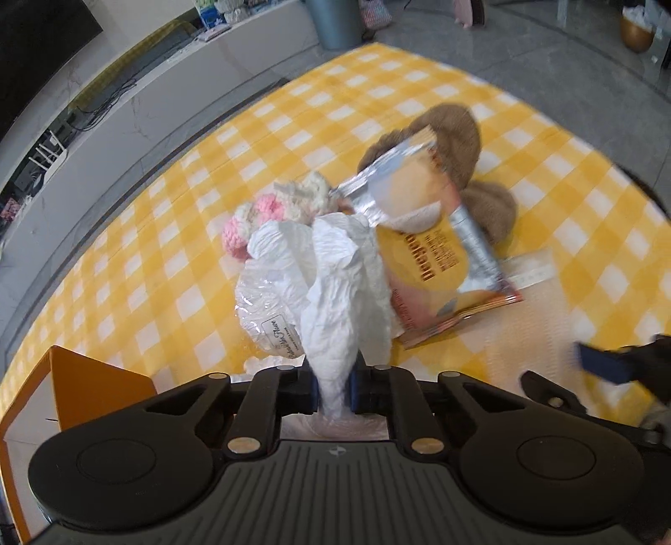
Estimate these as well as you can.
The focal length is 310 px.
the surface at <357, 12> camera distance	108.2 centimetres
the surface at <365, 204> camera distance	19.2 centimetres
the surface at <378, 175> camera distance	19.4 centimetres
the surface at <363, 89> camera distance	34.7 centimetres
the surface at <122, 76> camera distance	106.3 centimetres
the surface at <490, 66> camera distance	94.2 centimetres
